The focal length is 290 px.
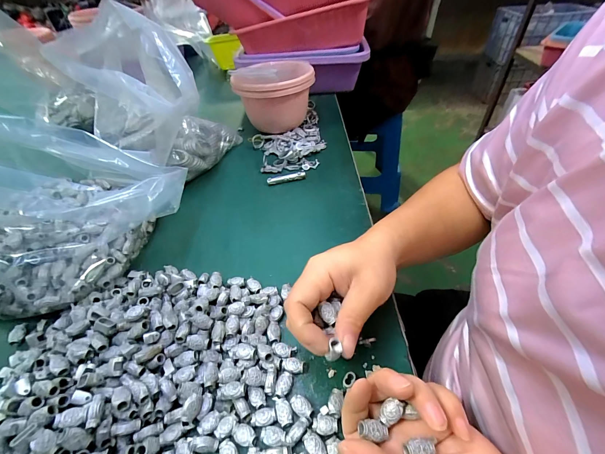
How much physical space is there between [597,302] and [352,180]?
0.315 meters

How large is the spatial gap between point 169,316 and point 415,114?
6.775ft

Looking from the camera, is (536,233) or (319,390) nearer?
(536,233)

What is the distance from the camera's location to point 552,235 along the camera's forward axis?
0.182m

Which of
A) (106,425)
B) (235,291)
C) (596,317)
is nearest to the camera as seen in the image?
(596,317)

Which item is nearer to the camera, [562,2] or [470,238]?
[470,238]

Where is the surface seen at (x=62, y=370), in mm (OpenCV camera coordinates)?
(-198, 118, 235)

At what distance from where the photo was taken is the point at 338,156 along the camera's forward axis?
1.594ft

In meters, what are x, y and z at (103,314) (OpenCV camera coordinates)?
(-0.186, 0.082, 0.267)

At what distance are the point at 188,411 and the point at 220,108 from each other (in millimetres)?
607

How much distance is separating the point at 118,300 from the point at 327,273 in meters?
0.216

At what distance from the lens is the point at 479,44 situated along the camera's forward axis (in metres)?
1.937

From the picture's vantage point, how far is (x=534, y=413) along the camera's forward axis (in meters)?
0.172

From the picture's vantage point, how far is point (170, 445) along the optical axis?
21.7 centimetres

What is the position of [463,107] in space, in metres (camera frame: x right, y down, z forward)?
(1.098, -0.813, 1.942)

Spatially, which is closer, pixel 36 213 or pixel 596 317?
pixel 596 317

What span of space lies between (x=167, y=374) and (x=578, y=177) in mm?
325

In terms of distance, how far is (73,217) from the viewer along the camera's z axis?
32.3 cm

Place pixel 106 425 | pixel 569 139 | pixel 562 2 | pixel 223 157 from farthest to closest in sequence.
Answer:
pixel 562 2 > pixel 223 157 > pixel 106 425 > pixel 569 139

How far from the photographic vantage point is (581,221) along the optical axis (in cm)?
16.7

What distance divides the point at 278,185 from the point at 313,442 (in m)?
0.328

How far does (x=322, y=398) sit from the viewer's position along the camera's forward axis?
0.772ft

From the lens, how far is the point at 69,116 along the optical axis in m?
0.562
